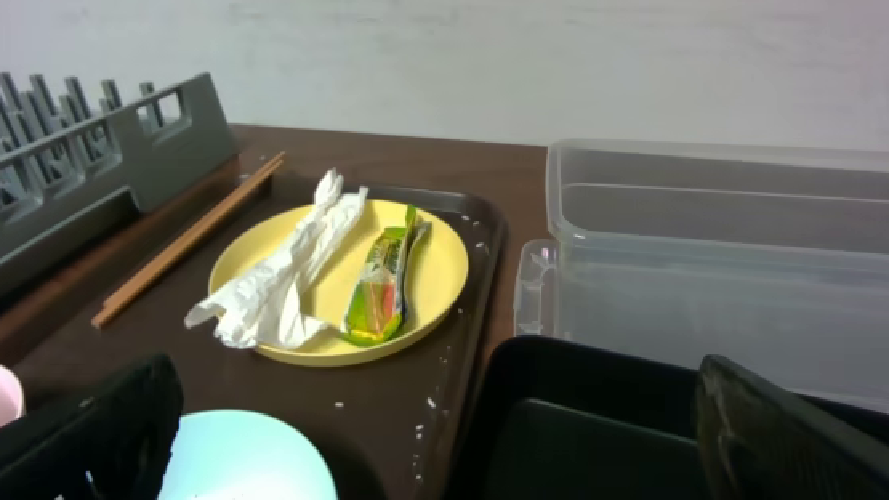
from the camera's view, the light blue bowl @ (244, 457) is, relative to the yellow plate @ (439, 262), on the left.
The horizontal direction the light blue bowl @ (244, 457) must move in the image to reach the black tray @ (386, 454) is right.
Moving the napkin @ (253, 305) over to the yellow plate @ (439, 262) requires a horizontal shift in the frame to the right.
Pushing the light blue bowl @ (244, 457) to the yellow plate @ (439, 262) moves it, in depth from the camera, farther
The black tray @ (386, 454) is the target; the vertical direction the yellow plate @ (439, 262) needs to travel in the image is down.
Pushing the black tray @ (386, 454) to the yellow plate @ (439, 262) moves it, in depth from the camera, farther
